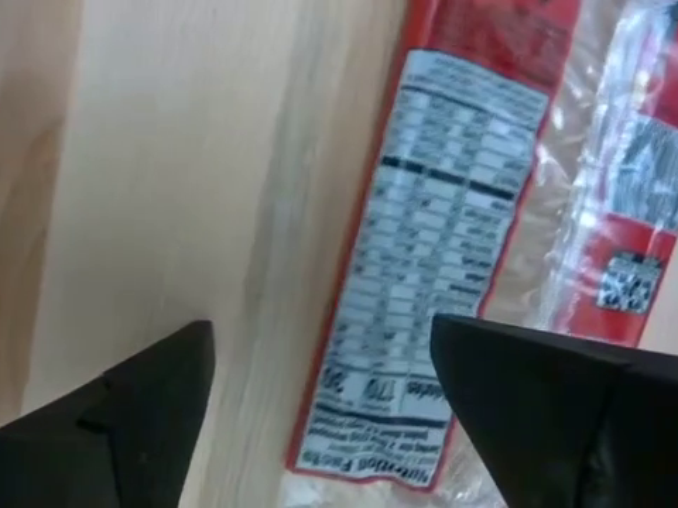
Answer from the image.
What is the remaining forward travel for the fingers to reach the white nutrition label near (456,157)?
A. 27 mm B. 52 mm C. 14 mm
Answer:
C. 14 mm
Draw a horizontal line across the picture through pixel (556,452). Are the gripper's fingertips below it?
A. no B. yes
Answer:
A. no
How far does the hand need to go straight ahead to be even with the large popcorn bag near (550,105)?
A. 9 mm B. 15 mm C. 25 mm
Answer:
C. 25 mm
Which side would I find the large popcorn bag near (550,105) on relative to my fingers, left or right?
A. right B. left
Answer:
A. right
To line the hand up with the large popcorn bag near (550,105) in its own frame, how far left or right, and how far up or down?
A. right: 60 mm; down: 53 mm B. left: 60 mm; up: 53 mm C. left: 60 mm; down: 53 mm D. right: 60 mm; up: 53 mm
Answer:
D. right: 60 mm; up: 53 mm
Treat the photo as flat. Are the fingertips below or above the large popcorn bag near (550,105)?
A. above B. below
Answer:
B. below
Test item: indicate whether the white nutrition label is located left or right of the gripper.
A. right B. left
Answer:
A. right
